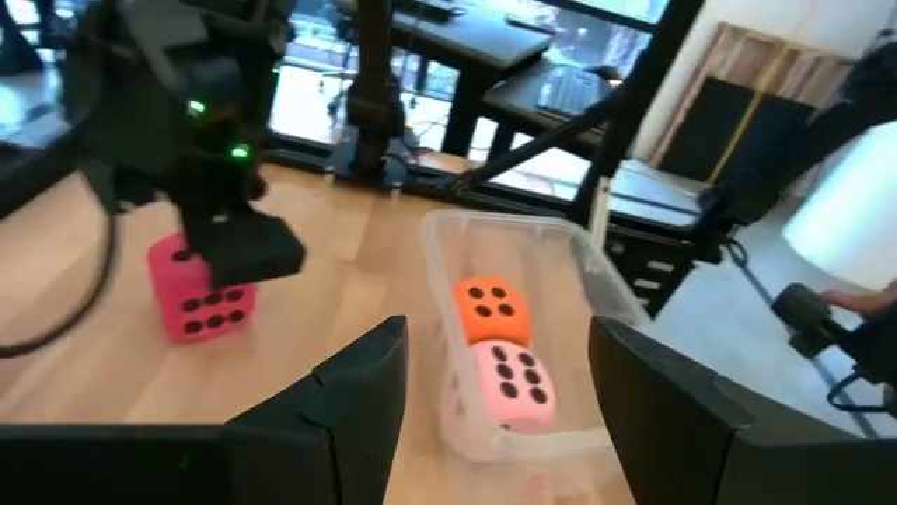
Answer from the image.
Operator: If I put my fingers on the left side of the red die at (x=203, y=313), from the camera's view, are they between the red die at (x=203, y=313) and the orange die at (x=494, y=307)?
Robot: no
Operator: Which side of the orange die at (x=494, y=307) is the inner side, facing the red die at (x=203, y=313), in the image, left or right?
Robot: left
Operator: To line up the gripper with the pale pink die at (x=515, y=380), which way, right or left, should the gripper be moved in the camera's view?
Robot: right
